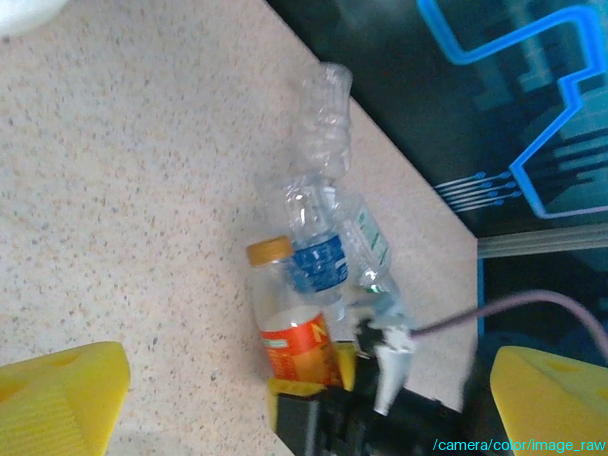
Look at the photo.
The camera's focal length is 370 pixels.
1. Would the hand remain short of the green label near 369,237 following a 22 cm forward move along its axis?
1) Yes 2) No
1)
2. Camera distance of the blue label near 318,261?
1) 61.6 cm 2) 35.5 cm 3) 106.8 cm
2)
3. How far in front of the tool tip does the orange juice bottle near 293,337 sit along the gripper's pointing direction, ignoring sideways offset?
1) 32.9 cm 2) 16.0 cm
2)
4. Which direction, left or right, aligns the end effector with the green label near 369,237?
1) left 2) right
2)
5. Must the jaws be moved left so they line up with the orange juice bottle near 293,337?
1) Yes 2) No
1)
